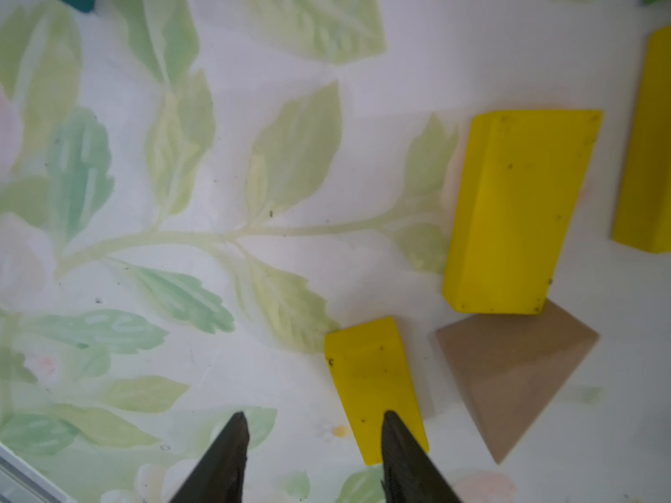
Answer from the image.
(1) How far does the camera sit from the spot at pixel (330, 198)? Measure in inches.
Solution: Its depth is about 4.2 inches.
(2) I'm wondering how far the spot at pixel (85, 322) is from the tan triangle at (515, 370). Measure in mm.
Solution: The distance is about 179 millimetres.
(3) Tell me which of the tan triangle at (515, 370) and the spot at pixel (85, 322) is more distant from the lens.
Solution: The spot at pixel (85, 322) sits farther back.
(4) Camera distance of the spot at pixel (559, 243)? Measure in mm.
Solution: About 98 millimetres.
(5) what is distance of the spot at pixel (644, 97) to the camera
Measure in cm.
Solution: 9.6 centimetres, roughly.
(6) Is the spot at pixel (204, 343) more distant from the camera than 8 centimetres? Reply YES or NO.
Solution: YES
